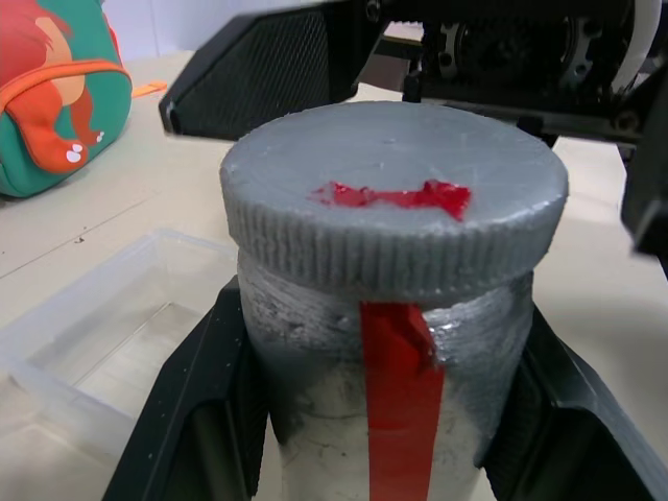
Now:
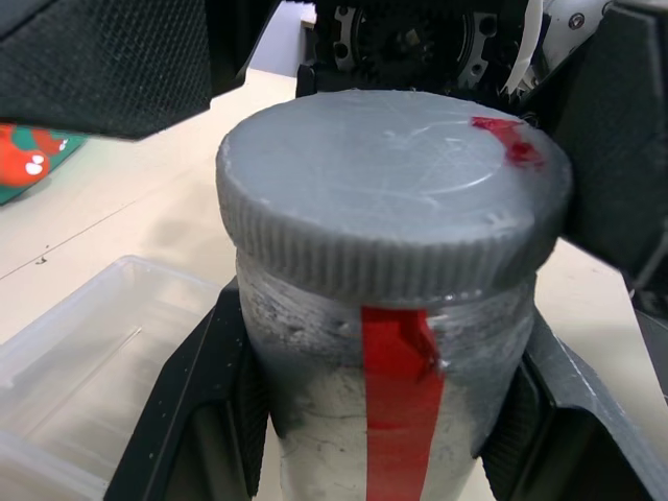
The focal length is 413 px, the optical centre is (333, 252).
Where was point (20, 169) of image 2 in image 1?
[61, 156]
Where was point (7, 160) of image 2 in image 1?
[50, 147]
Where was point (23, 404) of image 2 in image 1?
[62, 364]
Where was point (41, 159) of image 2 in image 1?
[80, 148]
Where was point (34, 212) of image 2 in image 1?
[74, 197]
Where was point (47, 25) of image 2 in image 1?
moved
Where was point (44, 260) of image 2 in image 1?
[82, 239]
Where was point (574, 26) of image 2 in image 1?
out of view
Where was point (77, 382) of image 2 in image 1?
[111, 346]
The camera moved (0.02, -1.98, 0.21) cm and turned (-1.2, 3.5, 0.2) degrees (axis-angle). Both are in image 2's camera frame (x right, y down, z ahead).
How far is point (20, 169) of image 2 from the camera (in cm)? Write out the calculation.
Match in image 1: (61, 156)
Lens distortion: too large to triangulate
Depth ≈ 30.3 cm
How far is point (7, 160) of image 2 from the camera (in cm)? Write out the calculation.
Match in image 1: (50, 147)
Lens distortion: small
Without the rotation = (50, 147) rotated by (1.2, -3.5, -0.2) degrees = (9, 134)
Parallax in y = 134 − 160 = -26 px
Pixels from centre = 134 − 252 = -118 px
Depth = (focal length × move down − pixels from centre × move ahead) / parallax = (413 × (-1.98) − (-118) × 0.21) / (-26) = (-817.74 − (-24.78)) / (-26) = -792.96 / (-26) = 30.5 cm
